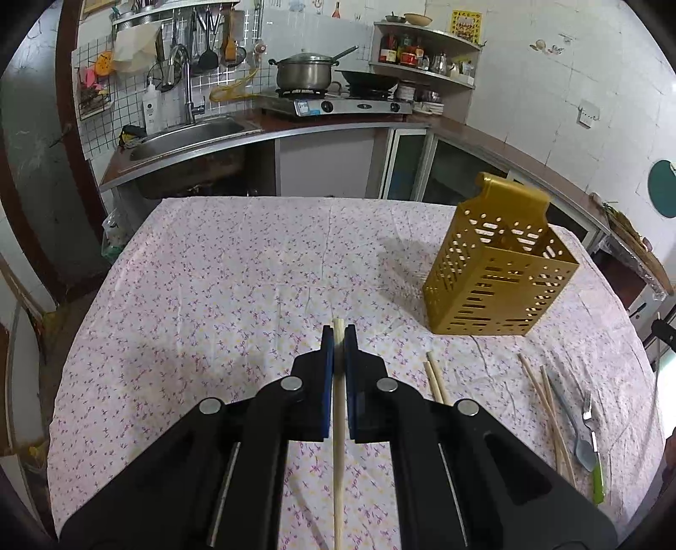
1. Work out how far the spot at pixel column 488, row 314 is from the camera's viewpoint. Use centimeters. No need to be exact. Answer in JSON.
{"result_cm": 26}
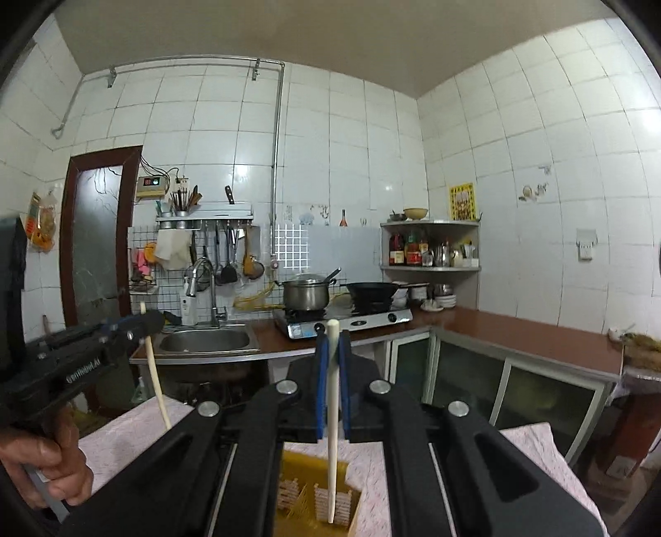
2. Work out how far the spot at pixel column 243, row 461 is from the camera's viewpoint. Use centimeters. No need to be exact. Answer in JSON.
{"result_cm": 5}
